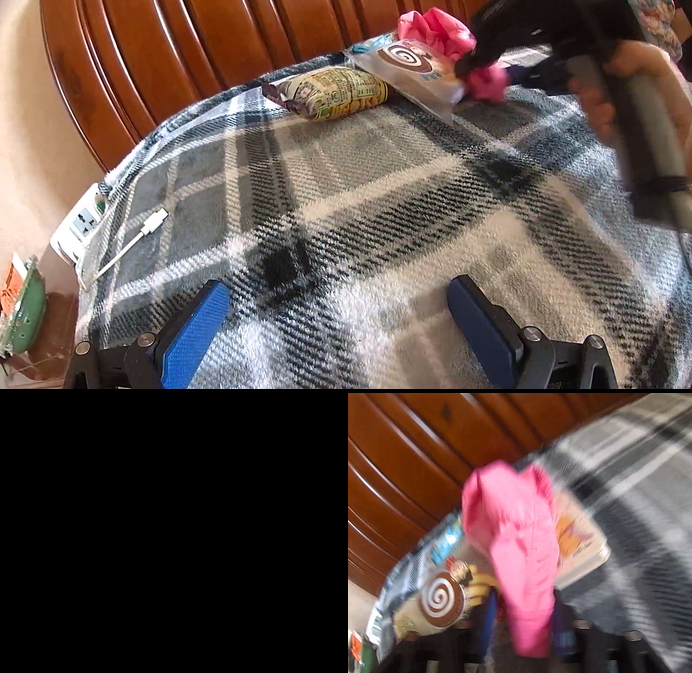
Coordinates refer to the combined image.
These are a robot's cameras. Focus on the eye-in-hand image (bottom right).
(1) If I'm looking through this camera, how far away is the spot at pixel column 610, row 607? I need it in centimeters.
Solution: 9.5 centimeters
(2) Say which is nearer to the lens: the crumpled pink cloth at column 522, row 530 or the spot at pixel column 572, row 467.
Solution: the crumpled pink cloth at column 522, row 530
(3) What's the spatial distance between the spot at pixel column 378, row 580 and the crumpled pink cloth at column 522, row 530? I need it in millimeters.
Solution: 504 millimeters
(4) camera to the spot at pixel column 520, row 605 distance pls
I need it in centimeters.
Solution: 7.6 centimeters
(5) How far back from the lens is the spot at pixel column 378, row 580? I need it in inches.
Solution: 14.3 inches
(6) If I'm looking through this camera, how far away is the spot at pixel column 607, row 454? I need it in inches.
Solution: 6.5 inches
